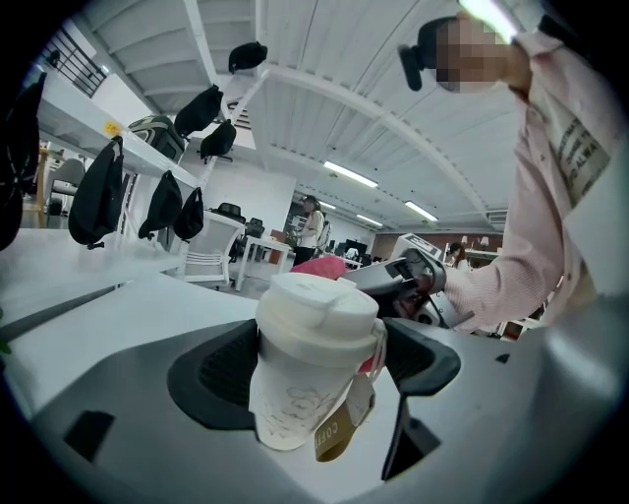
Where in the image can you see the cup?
[313,365]

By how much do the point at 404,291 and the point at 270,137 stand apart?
3.87 m

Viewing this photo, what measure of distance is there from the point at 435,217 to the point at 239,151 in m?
5.62

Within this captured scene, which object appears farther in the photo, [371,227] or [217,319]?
[371,227]

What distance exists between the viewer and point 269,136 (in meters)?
2.78

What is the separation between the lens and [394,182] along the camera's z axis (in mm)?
3254

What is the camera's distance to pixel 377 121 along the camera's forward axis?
5.041 feet

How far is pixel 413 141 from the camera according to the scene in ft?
5.36

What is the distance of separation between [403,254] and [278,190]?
4.68 meters

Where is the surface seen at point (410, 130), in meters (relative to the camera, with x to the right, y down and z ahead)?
(1.314, -1.694, 1.579)

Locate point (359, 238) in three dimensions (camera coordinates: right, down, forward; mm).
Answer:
(1498, -381, 5297)

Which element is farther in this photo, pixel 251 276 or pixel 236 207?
pixel 251 276

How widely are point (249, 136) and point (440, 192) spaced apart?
15.733ft

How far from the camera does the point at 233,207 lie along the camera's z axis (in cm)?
200.7

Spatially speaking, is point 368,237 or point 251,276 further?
point 368,237

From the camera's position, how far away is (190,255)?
808 millimetres

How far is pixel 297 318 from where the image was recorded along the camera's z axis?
78 mm

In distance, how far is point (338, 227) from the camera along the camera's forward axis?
5.08m
